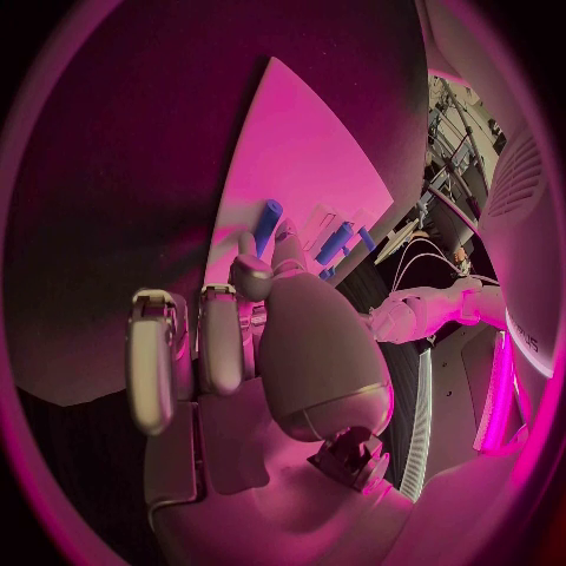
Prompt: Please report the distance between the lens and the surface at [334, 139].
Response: Looks like 10.6 centimetres.

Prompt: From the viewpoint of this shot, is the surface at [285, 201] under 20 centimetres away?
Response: yes

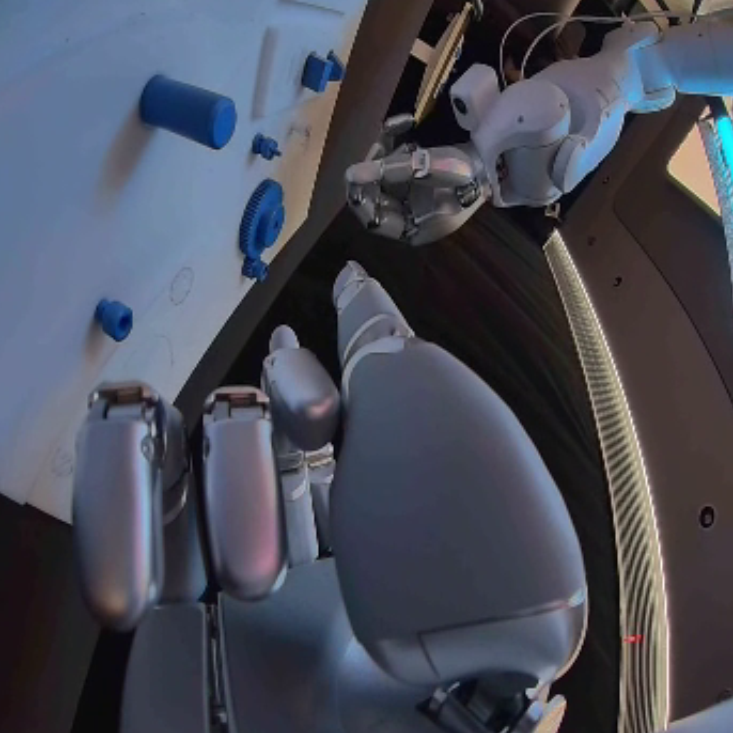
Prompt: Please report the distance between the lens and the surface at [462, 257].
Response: Looks like 150.2 centimetres.

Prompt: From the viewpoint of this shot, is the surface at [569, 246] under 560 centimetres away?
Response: yes

